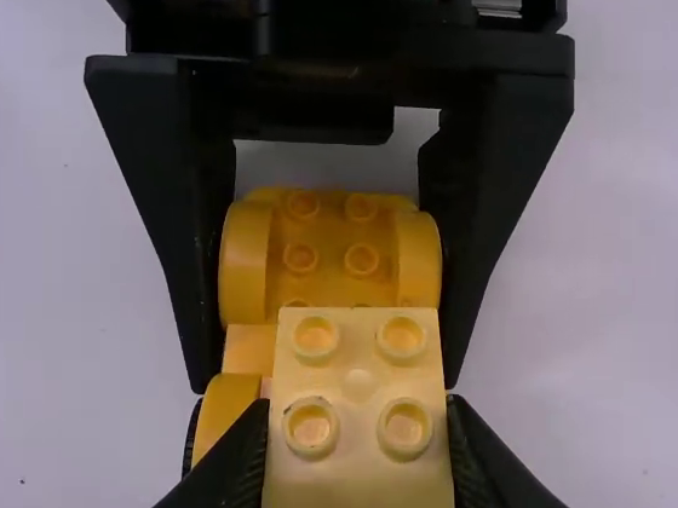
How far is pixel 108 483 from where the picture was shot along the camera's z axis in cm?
12.4

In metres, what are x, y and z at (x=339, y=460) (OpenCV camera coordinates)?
(0.000, 0.035, 0.082)

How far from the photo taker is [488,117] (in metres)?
0.10

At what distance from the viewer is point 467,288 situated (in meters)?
0.12

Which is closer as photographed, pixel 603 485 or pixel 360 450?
pixel 360 450

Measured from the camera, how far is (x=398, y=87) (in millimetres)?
108

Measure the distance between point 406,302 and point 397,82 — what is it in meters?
0.05

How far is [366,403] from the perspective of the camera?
0.09 metres

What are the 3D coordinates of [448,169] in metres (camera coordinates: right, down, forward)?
(0.027, -0.021, 0.118)

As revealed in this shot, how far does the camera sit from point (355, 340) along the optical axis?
0.09 metres

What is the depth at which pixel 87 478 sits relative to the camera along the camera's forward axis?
0.12m

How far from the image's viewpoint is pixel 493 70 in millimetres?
97

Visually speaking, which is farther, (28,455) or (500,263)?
(500,263)

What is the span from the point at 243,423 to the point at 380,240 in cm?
6.2

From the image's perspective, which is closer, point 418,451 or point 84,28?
point 418,451

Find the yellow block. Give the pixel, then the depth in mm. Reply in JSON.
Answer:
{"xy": [358, 463], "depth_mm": 81}

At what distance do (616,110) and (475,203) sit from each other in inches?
5.34

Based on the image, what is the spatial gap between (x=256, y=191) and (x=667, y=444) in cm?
13.9
